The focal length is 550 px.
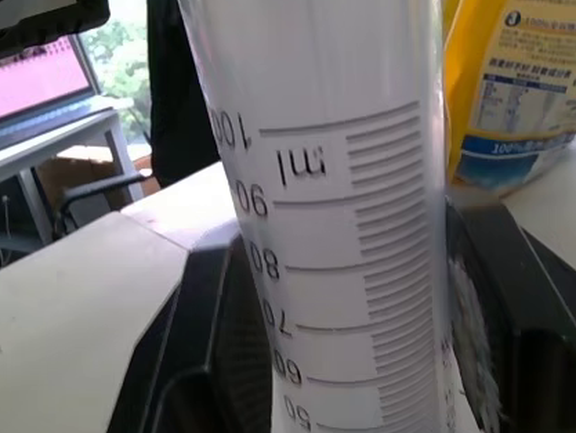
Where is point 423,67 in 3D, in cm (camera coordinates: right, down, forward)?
(1.8, -2.0, 7.2)

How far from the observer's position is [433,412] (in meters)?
0.092

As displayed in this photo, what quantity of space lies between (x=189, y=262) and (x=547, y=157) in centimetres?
39.4

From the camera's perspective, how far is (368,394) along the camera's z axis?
3.45 inches

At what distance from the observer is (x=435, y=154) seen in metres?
0.077

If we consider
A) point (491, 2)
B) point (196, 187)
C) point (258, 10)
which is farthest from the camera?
point (196, 187)

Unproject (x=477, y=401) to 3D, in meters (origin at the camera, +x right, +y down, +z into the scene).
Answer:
(0.026, 0.025, 0.074)

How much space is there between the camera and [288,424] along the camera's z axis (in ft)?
0.310

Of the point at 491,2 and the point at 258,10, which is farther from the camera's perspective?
the point at 491,2

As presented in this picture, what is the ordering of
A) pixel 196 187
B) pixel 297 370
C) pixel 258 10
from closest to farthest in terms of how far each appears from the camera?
pixel 258 10 < pixel 297 370 < pixel 196 187

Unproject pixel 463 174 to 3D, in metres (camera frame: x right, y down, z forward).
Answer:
(0.127, -0.030, 0.394)

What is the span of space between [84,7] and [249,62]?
0.255 feet

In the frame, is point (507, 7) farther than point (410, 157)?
Yes

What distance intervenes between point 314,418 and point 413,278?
0.102ft

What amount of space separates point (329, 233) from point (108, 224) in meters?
0.482

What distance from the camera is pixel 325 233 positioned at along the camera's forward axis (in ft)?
0.247

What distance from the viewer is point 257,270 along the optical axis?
8.5cm

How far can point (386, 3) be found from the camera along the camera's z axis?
6.7cm

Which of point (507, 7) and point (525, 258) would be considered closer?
point (525, 258)

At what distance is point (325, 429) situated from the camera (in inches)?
3.66

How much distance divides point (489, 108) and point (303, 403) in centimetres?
31.9

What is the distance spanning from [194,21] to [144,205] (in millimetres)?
502

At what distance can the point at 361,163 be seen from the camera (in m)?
0.071
